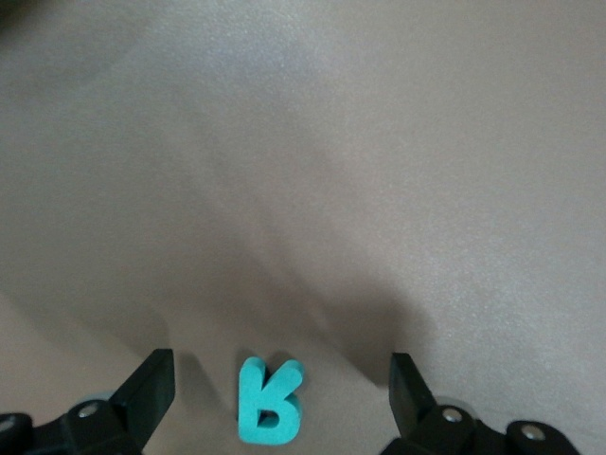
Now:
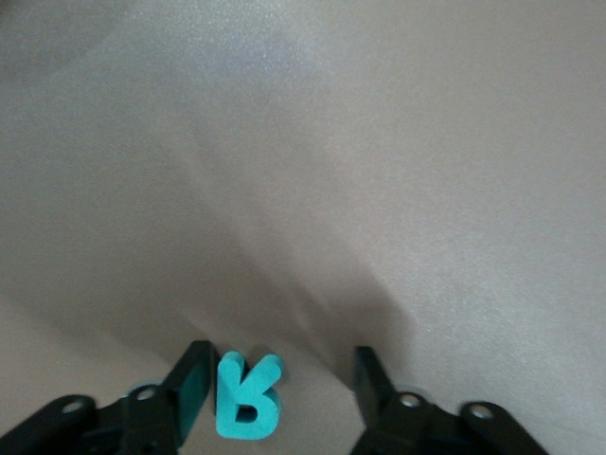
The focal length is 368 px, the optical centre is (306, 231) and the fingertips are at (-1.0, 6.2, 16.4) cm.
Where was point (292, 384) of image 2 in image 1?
[313, 390]
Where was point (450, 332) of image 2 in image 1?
[471, 337]
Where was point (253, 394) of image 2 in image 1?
[274, 400]
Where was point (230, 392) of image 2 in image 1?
[252, 398]
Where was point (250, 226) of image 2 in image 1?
[269, 232]
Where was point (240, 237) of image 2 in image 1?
[259, 244]
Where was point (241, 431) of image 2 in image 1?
[263, 436]
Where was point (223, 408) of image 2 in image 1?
[246, 413]
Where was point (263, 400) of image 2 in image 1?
[285, 405]
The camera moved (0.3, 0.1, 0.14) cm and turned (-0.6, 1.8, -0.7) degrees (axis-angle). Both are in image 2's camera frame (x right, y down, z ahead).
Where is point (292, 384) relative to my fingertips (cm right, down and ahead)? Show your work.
Match in image 1: (313, 390)
Lens distortion: small
Without the rotation = (313, 390) rotated by (0.6, -1.8, 0.7) degrees = (300, 385)
Shift in x = 300 - 292 = 8 px, too small to triangulate
Depth ~ 15.1 cm
Right of the camera = (x - centre x) * depth / focal length = (292 - 306) * 15.1 / 368 = -0.6 cm
Down from the camera = (y - centre y) * depth / focal length = (384 - 231) * 15.1 / 368 = 6.3 cm
Offset = (right, down, depth) - fingertips = (-0.6, 6.3, 15.1) - (-1.0, 6.2, 16.4) = (0.4, 0.1, -1.3) cm
Between the fingers? yes
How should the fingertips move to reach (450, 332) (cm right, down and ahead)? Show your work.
Match in image 1: (471, 337)
Lens distortion: small
Without the rotation = (471, 337) rotated by (0.6, -1.8, 0.7) degrees = (456, 333)
Shift in x = 456 - 450 = 6 px, too small to triangulate
Depth ~ 14.6 cm
Right of the camera = (x - centre x) * depth / focal length = (450 - 306) * 14.6 / 368 = 5.7 cm
Down from the camera = (y - centre y) * depth / focal length = (332 - 231) * 14.6 / 368 = 4.0 cm
Offset = (right, down, depth) - fingertips = (5.7, 4.0, 14.6) - (-1.0, 6.2, 16.4) = (6.7, -2.2, -1.8) cm
Between the fingers? no
